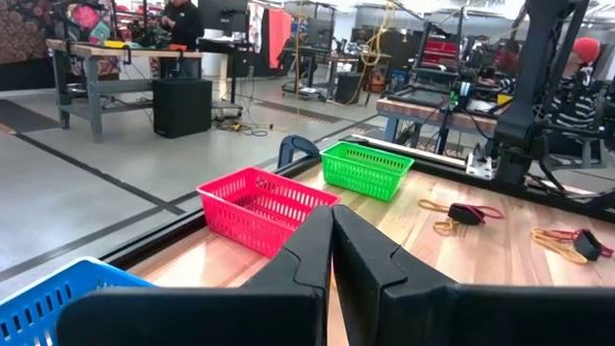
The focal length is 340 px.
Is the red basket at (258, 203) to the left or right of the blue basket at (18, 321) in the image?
Right.
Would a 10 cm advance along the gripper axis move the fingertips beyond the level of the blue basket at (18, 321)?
Yep.
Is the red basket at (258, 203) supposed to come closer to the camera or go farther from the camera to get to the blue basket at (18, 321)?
Closer.
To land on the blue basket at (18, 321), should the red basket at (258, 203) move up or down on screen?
Down.
